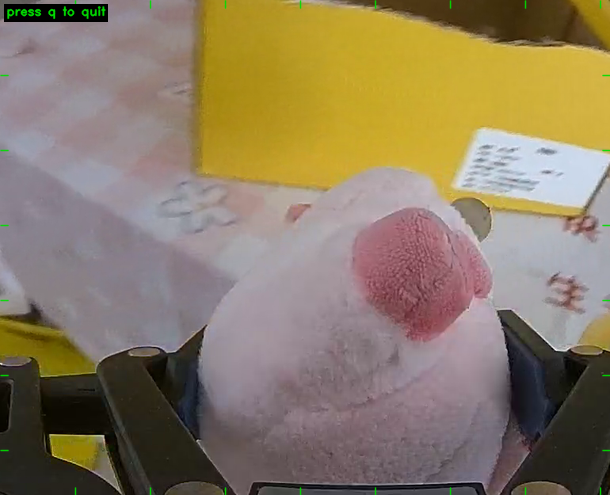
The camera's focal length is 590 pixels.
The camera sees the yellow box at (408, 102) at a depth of twenty-seven centimetres.
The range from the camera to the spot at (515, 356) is eleven centimetres.
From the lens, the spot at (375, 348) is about ten centimetres away.
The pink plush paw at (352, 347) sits ten centimetres from the camera.
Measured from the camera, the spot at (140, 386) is nine centimetres away.
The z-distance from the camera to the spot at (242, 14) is twenty-four centimetres.
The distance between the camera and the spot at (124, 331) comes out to thirty-eight centimetres.
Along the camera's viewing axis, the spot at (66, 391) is nine centimetres out.
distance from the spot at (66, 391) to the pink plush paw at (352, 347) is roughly five centimetres
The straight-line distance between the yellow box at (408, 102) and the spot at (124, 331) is twenty-four centimetres.
